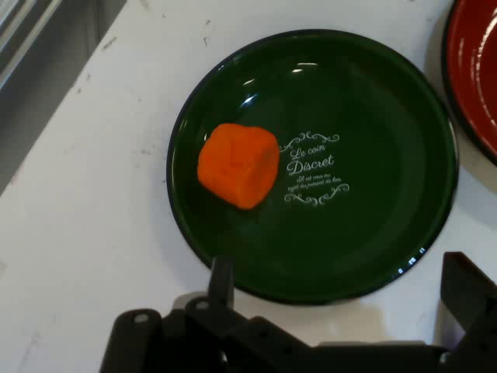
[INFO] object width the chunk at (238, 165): 6.6 centimeters.
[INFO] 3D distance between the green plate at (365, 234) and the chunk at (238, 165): 11.2 centimeters.
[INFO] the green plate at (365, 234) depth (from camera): 36.2 centimeters.
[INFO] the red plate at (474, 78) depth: 36.9 centimeters.
